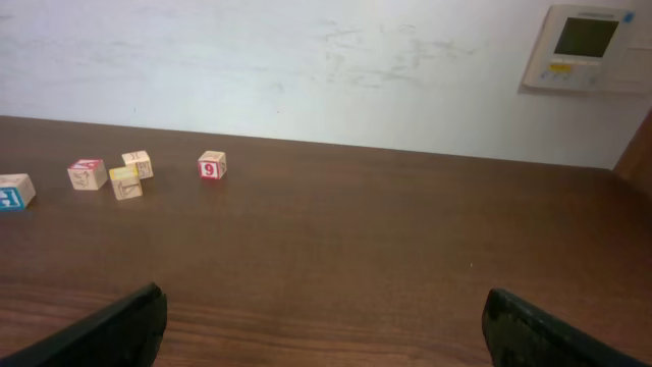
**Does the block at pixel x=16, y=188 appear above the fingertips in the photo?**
Yes.

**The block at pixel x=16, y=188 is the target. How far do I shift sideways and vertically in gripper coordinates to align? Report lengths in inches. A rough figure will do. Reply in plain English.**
Go 14 in left and 4 in down.

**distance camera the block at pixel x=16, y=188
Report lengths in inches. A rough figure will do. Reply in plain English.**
Its depth is about 15 in.

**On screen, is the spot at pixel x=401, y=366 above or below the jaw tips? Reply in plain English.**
In the camera image, the spot at pixel x=401, y=366 is below the jaw tips.

